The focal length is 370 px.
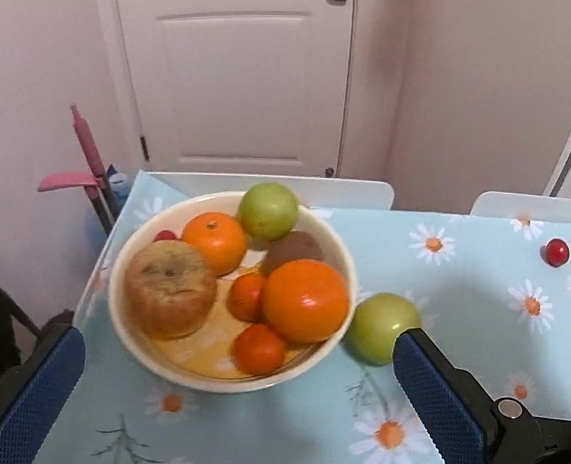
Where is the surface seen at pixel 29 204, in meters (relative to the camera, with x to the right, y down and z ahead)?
(-0.617, -0.066, 0.733)

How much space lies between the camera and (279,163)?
140.1 cm

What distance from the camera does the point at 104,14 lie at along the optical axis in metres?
0.928

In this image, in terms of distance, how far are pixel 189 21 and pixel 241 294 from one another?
1.043 metres

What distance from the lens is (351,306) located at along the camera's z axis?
267mm

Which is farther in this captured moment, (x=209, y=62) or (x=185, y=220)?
(x=209, y=62)

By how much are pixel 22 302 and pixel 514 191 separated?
107.3 cm

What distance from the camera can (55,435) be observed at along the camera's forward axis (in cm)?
19.9

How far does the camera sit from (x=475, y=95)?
26.24 inches

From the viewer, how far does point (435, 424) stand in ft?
0.269

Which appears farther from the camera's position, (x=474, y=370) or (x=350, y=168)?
(x=350, y=168)

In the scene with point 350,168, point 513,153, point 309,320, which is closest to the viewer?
point 309,320

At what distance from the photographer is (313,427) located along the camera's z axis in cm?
23.4

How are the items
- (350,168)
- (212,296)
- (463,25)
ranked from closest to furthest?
(212,296) → (463,25) → (350,168)

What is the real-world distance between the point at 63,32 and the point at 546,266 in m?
1.155

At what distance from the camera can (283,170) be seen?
4.665 ft

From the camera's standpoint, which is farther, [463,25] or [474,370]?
[463,25]

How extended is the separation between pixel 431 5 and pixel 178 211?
3.001ft

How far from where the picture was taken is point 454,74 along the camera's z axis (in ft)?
2.473

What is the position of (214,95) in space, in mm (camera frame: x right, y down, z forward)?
(-237, -472, 1186)

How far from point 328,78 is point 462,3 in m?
0.560

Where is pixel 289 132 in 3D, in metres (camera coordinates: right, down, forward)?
(0.019, -0.359, 1.292)

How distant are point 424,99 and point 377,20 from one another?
293 mm
